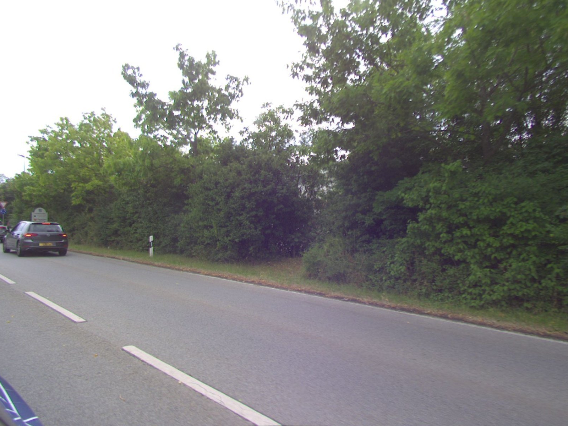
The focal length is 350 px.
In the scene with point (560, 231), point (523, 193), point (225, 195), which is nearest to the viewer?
point (560, 231)

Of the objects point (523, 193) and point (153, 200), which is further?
point (153, 200)

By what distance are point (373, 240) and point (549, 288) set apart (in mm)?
4198

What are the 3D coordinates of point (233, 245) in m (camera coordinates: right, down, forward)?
(-1.86, 1.16, 12.87)

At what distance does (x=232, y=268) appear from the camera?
12797 millimetres

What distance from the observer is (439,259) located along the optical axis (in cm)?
734

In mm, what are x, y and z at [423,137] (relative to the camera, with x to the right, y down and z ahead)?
(3681, -1927, 9370)

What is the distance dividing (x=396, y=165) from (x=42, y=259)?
1462cm

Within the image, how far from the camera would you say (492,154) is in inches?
386

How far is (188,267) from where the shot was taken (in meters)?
12.7

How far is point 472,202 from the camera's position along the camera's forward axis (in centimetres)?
638

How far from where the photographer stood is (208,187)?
13.4m

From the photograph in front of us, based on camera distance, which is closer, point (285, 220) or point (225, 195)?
point (225, 195)

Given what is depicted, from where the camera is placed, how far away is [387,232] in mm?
10019

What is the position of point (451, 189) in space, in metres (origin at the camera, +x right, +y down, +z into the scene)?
(3.06, -0.41, 6.49)

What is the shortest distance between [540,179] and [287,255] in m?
9.01

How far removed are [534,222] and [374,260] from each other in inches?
141

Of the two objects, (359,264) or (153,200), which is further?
(153,200)

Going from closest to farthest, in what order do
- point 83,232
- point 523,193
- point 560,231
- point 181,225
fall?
point 560,231
point 523,193
point 181,225
point 83,232

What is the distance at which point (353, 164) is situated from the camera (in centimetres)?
1175

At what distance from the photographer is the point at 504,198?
20.7 feet

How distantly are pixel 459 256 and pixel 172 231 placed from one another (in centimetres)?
1169

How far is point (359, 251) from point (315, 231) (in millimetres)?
4738
